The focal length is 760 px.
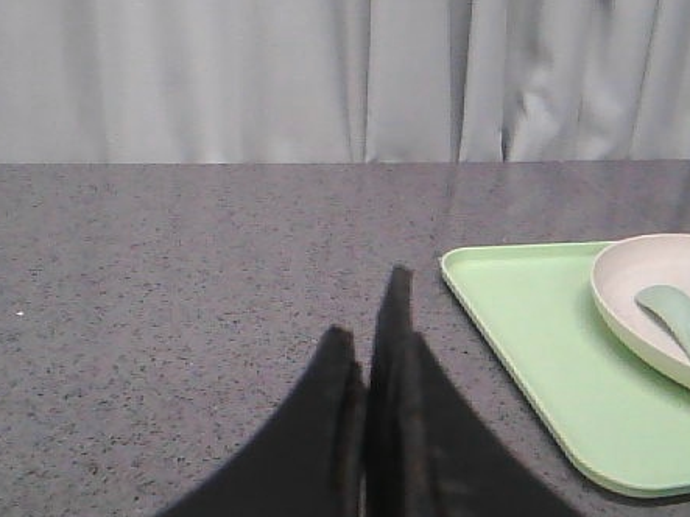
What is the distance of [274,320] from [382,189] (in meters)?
0.272

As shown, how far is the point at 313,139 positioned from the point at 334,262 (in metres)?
0.240

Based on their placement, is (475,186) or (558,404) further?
(475,186)

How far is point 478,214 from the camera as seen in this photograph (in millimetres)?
714

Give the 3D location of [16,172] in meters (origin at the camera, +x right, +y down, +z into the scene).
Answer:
(-0.307, -0.082, 0.732)

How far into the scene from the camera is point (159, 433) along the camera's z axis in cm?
41.2

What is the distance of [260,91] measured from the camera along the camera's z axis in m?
0.769

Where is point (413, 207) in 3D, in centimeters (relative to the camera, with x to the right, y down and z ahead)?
(6.5, -4.8, 71.9)

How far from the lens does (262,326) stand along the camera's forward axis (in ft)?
1.686

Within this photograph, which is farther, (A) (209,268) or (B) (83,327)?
(A) (209,268)

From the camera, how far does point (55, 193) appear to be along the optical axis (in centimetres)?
68.8

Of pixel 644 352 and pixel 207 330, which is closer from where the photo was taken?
pixel 644 352

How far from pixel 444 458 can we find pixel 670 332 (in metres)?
0.488

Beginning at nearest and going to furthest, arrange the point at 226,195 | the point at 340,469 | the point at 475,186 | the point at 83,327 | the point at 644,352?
the point at 340,469, the point at 644,352, the point at 83,327, the point at 226,195, the point at 475,186

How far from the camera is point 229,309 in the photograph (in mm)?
530

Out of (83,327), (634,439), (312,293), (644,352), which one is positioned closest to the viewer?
(634,439)

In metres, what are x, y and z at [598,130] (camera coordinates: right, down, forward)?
(0.297, -0.150, 0.876)

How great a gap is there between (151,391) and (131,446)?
0.046m

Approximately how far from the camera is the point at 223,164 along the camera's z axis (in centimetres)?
78.9

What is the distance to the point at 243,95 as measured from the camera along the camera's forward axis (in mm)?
769

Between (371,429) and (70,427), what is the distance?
344mm

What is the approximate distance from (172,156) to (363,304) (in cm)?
33.1

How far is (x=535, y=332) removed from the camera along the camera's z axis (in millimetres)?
518
